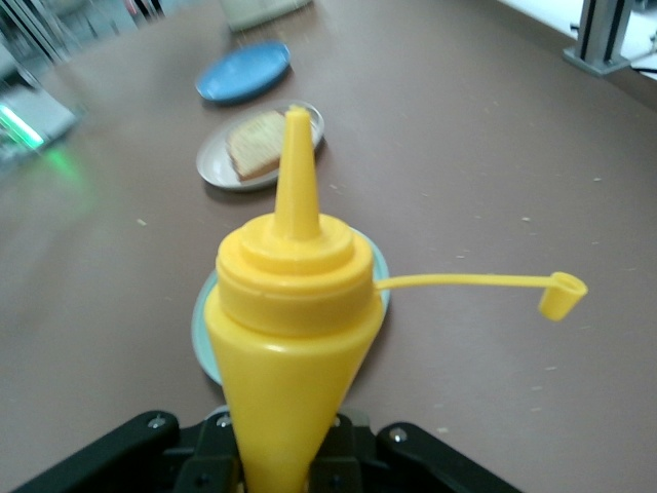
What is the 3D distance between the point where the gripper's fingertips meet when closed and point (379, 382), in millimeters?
184

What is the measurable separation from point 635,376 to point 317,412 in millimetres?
296

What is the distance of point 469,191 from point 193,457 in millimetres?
411

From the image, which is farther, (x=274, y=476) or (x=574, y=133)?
(x=574, y=133)

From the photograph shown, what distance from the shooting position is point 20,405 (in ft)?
1.401

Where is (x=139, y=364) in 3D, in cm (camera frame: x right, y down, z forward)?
(-20.3, 12.3, 41.8)

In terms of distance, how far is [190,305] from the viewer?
0.451 m

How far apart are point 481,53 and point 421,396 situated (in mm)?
556

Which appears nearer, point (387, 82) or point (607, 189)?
point (607, 189)

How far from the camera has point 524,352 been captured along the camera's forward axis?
0.315 metres

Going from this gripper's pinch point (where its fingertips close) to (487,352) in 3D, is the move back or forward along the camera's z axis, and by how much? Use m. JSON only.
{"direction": "forward", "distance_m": 0.159}

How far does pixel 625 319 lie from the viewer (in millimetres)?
309

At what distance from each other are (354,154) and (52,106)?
78.2 cm

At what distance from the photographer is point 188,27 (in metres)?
1.207

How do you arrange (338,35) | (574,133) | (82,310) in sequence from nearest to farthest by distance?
(574,133)
(82,310)
(338,35)

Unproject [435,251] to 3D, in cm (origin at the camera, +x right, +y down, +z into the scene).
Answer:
(10.6, 0.3, 40.4)

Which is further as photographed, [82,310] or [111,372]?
[82,310]

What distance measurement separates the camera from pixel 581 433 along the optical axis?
0.883 feet

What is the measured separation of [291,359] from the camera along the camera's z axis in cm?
8.2

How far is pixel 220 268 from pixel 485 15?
0.811m

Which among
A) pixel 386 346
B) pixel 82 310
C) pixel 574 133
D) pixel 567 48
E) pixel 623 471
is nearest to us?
pixel 623 471

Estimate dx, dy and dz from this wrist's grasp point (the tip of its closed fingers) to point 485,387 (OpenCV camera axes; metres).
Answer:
(0.130, 0.048, 0.142)

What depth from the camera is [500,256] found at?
0.378 m

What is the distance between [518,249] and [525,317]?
0.075m

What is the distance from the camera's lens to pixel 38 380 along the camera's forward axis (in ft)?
1.449

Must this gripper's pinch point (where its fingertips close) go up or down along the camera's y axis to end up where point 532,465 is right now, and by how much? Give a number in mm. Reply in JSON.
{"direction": "down", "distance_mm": 87}

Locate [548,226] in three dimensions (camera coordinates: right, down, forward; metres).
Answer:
(0.212, -0.021, 0.385)
